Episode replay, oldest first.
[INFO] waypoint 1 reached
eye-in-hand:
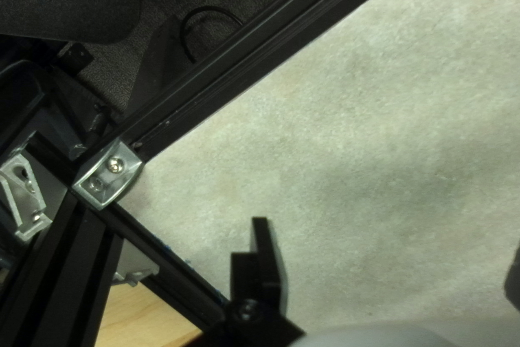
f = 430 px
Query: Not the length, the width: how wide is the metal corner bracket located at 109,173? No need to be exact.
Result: approx. 21 millimeters
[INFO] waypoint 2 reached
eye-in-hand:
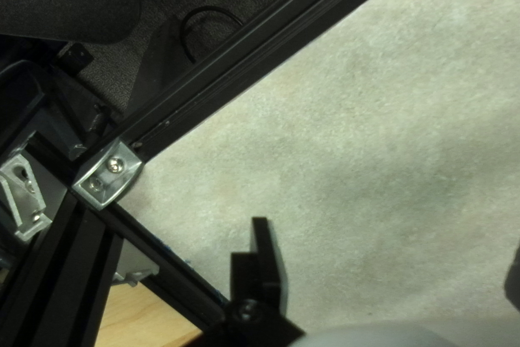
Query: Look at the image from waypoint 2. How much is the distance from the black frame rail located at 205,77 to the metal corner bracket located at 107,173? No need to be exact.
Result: approx. 70 millimeters
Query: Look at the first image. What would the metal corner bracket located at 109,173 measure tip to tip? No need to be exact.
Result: approx. 35 millimeters
